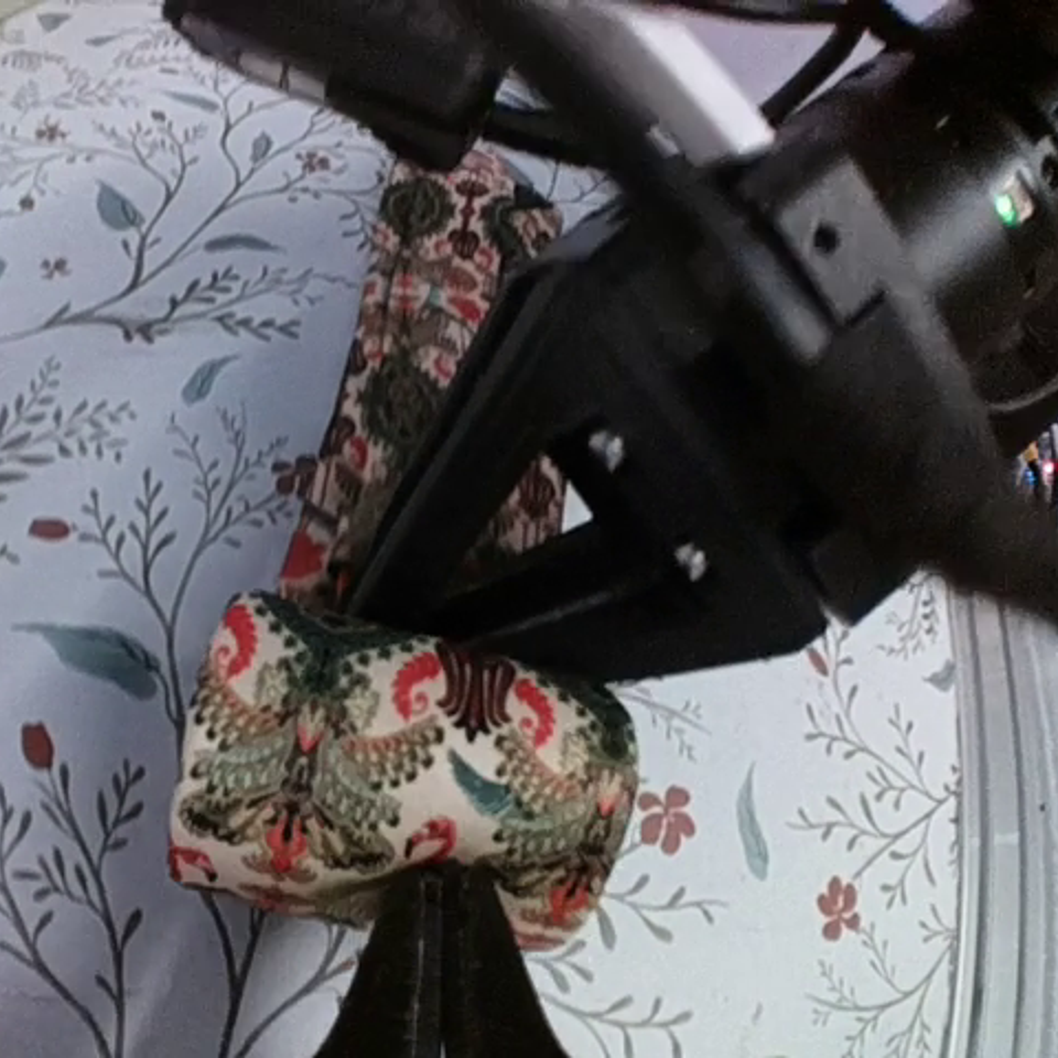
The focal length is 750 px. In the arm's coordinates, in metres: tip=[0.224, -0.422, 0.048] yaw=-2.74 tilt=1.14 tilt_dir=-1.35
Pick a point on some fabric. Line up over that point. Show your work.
Fabric: pixel (355, 754)
Where the gripper would land: (356, 931)
Gap right in the image ≈ -0.017 m
Gap up in the image ≈ 0.015 m
Image right, in the arm's axes = (cos(yaw), sin(yaw)) = (cos(-2.74), sin(-2.74)) = (-0.920, -0.391)
Image up, in the arm's axes = (-sin(yaw), cos(yaw)) = (0.391, -0.920)
Move = gap right * image right + gap up * image up = -0.017 * (-0.920, -0.391) + 0.015 * (0.391, -0.920) = (0.022, -0.007) m
Target = tip + move = (0.224, -0.422) + (0.022, -0.007) = (0.246, -0.429) m
Length of the move = sqrt(0.022^2 + (-0.007)^2) = 0.023 m
Lined up to begin with (within 0.02 m)? 0.023 >= 0.02, so no
